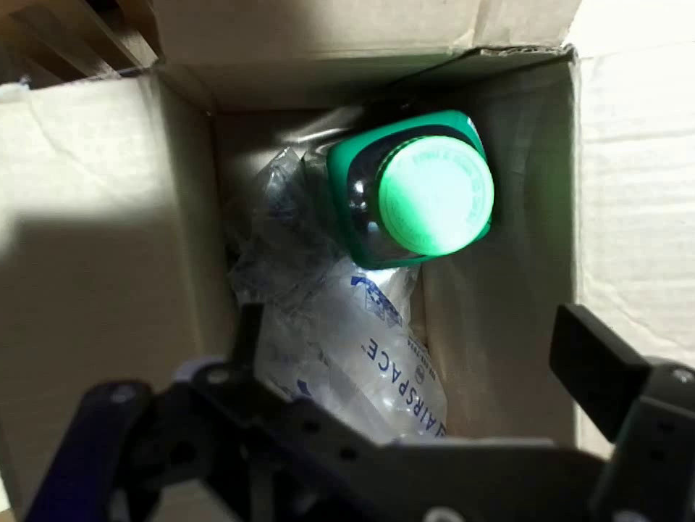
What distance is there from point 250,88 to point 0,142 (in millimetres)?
122

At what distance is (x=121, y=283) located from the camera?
0.212 metres

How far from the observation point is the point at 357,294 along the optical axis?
39.5 centimetres

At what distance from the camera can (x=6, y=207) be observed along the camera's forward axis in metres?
0.198

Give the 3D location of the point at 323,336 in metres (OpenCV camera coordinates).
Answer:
(-0.017, 0.054, 0.380)

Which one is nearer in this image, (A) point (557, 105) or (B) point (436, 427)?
(A) point (557, 105)

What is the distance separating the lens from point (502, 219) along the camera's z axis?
301 mm

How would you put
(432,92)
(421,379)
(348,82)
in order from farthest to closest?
(421,379) → (432,92) → (348,82)

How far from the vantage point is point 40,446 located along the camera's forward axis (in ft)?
0.705

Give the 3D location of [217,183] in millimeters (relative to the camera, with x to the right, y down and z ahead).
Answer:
(-93, -56, 375)

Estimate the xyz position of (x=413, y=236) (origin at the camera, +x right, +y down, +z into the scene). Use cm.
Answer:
(2.9, -1.1, 23.9)

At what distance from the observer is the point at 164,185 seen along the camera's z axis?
0.687 ft

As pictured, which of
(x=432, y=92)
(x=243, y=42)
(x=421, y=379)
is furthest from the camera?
(x=421, y=379)

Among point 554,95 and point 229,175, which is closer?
point 554,95

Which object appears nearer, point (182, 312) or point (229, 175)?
point (182, 312)

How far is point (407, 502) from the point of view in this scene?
0.240 feet

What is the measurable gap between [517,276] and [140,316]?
0.634 ft

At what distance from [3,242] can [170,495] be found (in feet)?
0.422

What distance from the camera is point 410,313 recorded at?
447 millimetres

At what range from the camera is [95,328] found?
8.39 inches

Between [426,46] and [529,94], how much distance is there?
0.067m

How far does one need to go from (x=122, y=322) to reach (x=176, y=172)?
0.067 m

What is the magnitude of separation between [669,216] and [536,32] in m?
0.093
